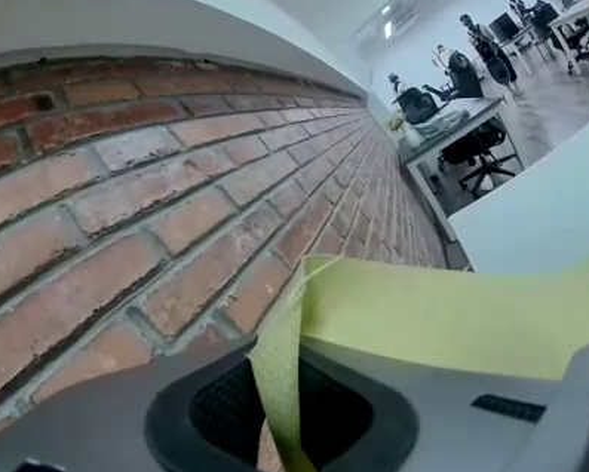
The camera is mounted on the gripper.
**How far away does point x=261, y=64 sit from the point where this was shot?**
About 21.2 in

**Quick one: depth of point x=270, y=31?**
About 16.5 in

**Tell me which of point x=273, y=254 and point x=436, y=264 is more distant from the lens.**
Point x=436, y=264

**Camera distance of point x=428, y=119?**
About 95.0 in

